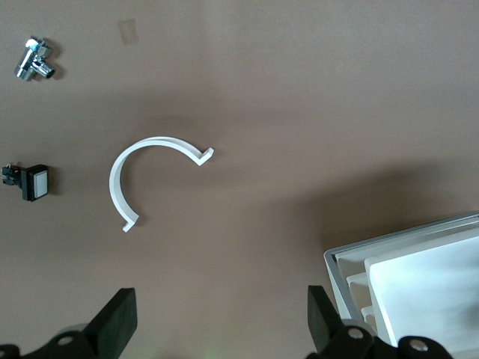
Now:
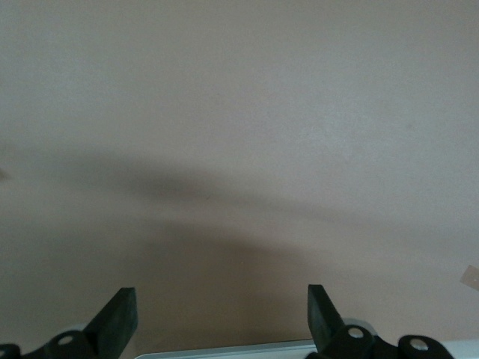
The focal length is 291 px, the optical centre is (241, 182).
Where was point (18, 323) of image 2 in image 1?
[245, 246]
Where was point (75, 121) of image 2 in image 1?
[267, 102]
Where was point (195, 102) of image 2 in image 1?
[357, 67]
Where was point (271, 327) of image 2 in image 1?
[416, 217]
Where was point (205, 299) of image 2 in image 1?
[370, 207]
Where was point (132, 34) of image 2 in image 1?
[304, 23]
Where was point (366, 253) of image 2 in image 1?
out of view
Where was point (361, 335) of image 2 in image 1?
on the gripper
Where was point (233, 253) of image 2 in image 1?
[389, 173]
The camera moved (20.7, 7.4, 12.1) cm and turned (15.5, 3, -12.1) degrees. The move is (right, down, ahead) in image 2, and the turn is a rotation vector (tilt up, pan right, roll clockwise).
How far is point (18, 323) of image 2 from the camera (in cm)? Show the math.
Match in image 1: (245, 246)
Lens distortion: small
Corrected for the turn = (245, 246) rotated by (-15.5, -3, 12.1) degrees = (206, 333)
Parallax in x = 206 - 18 = 188 px
Pixels from centre = 206 - 241 = -35 px
Depth = (focal length · move right - pixels from centre · move ahead) / parallax = (291 · 20.7 - (-35) · 12.1) / 188 = (6023.7 - (-423.5)) / 188 = 6447.2 / 188 = 34.3 cm
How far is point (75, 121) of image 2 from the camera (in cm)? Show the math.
Match in image 1: (267, 102)
Lens distortion: small
Corrected for the turn = (267, 102) rotated by (-15.5, -3, 12.1) degrees = (259, 188)
Parallax in x = 259 - 75 = 184 px
Pixels from centre = 259 - 241 = 18 px
Depth = (focal length · move right - pixels from centre · move ahead) / parallax = (291 · 20.7 - 18 · 12.1) / 184 = (6023.7 - 217.8) / 184 = 5805.9 / 184 = 31.6 cm
